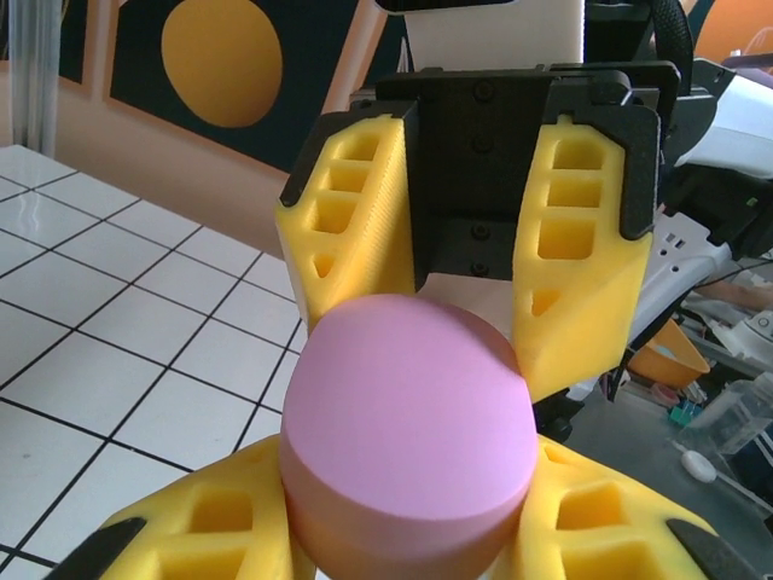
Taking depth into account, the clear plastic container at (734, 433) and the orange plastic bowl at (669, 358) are 183 millimetres apart.
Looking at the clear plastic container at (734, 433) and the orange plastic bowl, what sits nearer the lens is the clear plastic container.
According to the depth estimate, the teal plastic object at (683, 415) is 826 millimetres from the camera.
